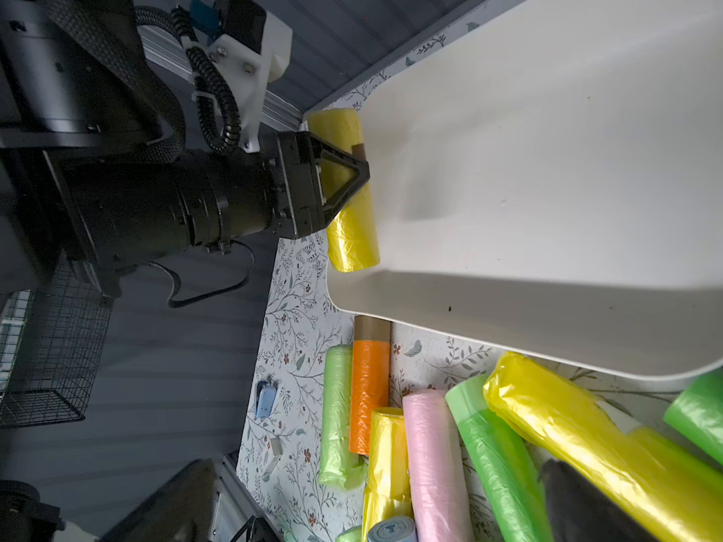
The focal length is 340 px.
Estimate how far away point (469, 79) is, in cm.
34.1
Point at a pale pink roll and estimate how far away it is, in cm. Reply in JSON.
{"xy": [438, 485], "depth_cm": 28.8}
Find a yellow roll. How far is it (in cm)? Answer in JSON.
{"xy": [687, 503], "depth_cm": 17.7}
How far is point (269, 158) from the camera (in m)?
0.22
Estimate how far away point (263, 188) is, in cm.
21.9
